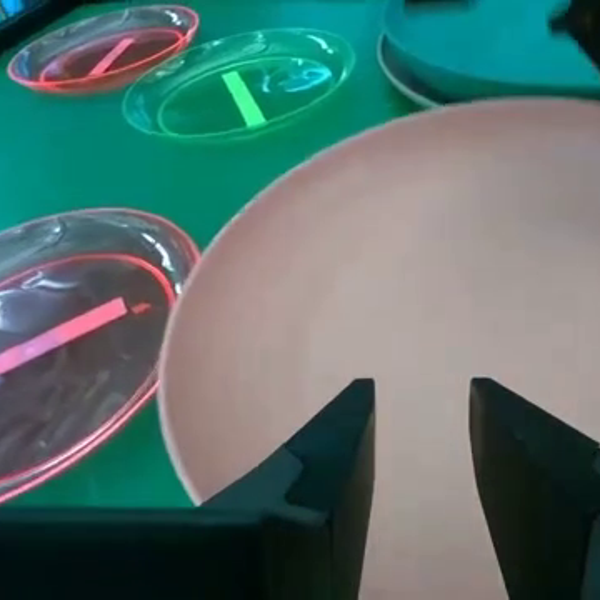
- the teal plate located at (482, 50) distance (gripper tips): 29.2 cm
